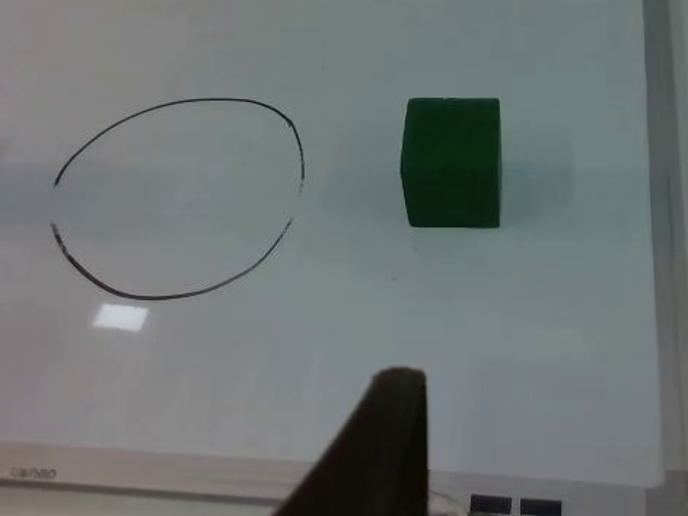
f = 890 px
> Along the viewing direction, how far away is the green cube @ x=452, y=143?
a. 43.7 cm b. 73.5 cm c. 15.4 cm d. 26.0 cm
a
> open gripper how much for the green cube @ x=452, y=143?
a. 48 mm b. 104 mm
a
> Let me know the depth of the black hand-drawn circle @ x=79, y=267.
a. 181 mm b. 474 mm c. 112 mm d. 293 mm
b
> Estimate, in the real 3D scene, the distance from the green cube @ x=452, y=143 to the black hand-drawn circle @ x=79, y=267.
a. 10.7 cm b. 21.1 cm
b
